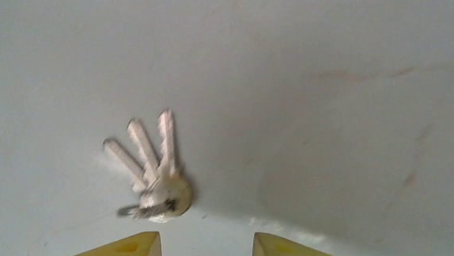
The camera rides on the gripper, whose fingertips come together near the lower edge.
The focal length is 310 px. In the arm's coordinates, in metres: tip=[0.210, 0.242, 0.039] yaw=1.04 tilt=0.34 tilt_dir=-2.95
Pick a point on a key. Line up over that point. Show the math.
Key: pixel (166, 195)
Where the gripper would land: (222, 211)
Gap right in the image ~ -0.022 m
Gap up in the image ~ 0.004 m
Image right, in the arm's axes = (cos(yaw), sin(yaw)) = (cos(1.04), sin(1.04)) = (0.506, 0.862)
Image up, in the arm's axes = (-sin(yaw), cos(yaw)) = (-0.862, 0.506)
Move = gap right * image right + gap up * image up = -0.022 * (0.506, 0.862) + 0.004 * (-0.862, 0.506) = (-0.015, -0.017) m
New position = tip + move = (0.210, 0.242) + (-0.015, -0.017) = (0.195, 0.225) m
Distance to move = sqrt((-0.015)**2 + (-0.017)**2) = 0.023 m
Lined up already (within 0.02 m)? 0.023 >= 0.02, so no
